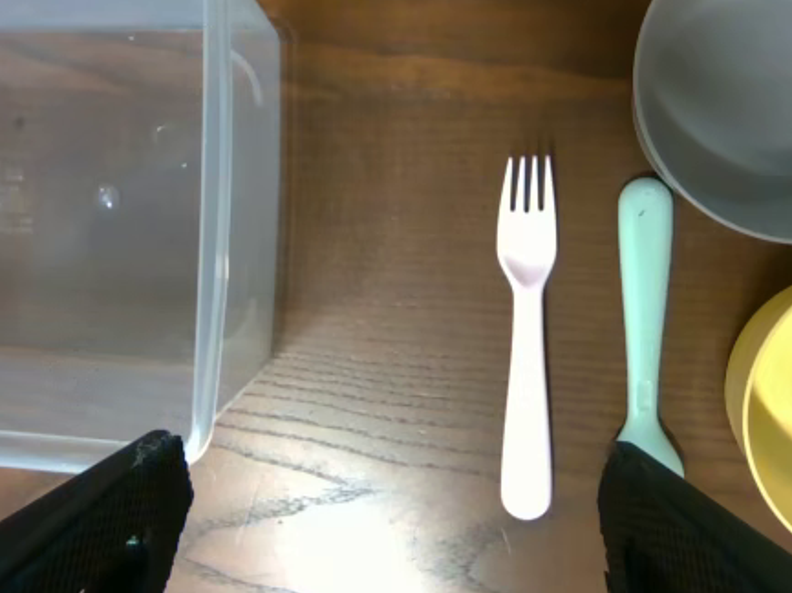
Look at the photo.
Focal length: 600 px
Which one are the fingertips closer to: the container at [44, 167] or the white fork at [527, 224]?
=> The white fork.
